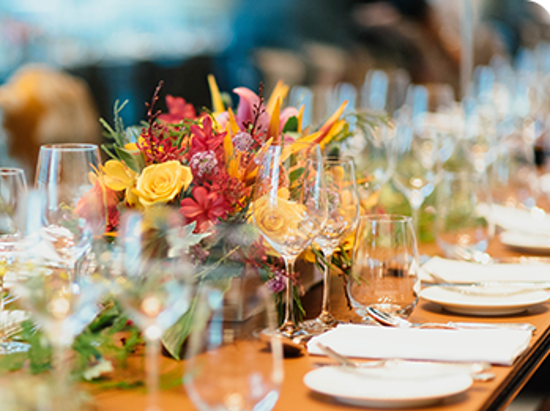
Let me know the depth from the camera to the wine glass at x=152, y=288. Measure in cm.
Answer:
133.4 centimetres
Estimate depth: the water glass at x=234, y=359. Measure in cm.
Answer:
120.4 centimetres
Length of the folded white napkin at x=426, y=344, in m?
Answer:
0.236 metres
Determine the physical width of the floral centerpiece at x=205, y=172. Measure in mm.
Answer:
312 millimetres
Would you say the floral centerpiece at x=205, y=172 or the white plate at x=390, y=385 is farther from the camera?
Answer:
The floral centerpiece
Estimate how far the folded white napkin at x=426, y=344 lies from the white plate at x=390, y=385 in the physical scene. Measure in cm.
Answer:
17.4 centimetres
